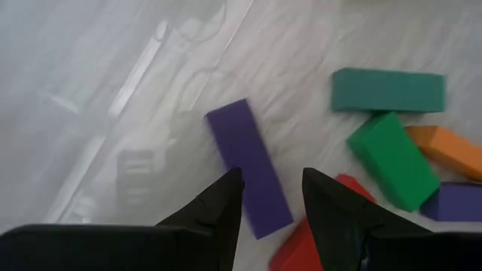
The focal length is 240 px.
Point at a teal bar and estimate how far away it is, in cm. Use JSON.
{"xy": [388, 89], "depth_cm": 15.0}
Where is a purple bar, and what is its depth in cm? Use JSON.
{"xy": [245, 153], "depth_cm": 13.8}
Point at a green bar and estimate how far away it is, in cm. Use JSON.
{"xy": [392, 157], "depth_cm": 15.0}
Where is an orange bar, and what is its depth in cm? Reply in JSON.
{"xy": [449, 147], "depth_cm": 15.1}
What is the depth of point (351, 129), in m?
0.162
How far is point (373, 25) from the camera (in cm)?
16.2
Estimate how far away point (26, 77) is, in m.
0.126
